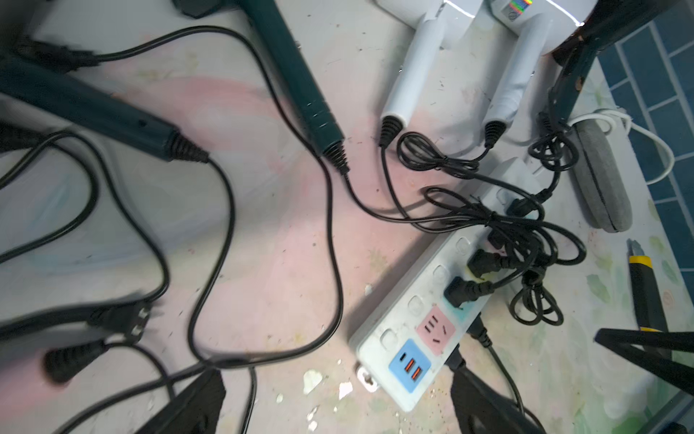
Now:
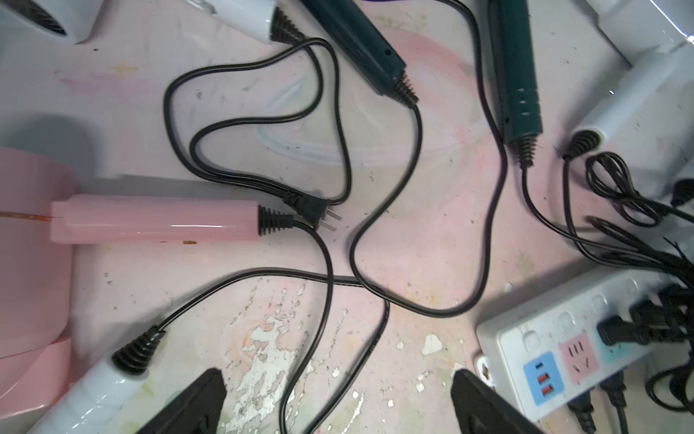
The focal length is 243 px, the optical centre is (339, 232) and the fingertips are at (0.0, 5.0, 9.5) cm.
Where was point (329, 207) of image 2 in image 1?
[145, 308]
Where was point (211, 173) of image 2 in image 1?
out of view
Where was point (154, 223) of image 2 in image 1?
out of view
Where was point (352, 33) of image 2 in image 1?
[94, 116]
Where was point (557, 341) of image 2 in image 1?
[412, 326]
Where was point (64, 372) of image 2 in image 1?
out of view
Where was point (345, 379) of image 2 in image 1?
out of view
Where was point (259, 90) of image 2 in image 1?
[12, 214]
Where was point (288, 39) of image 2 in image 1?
[21, 145]
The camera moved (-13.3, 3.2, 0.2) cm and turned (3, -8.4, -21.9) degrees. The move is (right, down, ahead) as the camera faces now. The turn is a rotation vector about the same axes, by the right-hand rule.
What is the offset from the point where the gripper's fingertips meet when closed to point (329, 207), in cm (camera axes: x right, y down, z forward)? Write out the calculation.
Match in image 1: (145, 308)
Lens distortion: small
With the camera's turn undone = (145, 308) rotated by (-3, 8.4, 21.9) degrees = (181, 248)
Disparity in x = 181 - 329 = -148 px
Pixels from centre = 181 - 339 = -158 px
Depth = (focal length * move right - pixels from centre * move ahead) / disparity = (243 * (-13.3) - (-158) * 0.2) / (-148) = (-3231.9 - (-31.6)) / (-148) = -3200.3 / (-148) = 21.6 cm
Right of the camera ~ -0.9 cm
Down from the camera ~ -2.0 cm
From the fingertips = (right, down, depth) - fingertips = (-0.9, -2.0, 21.6) - (0.0, 5.0, 9.5) = (-0.9, -7.0, 12.1) cm
Would the fingertips close on that exact spot? no
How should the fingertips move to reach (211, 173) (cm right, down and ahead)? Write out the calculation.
Match in image 1: out of view, so can't triangulate
Depth by eye ~ 21.3 cm
Right of the camera ~ -11.2 cm
Down from the camera ~ -4.8 cm
From the fingertips = (right, down, depth) - fingertips = (-11.2, -4.8, 21.3) - (0.0, 5.0, 9.5) = (-11.2, -9.8, 11.8) cm
Would the fingertips close on that exact spot? no
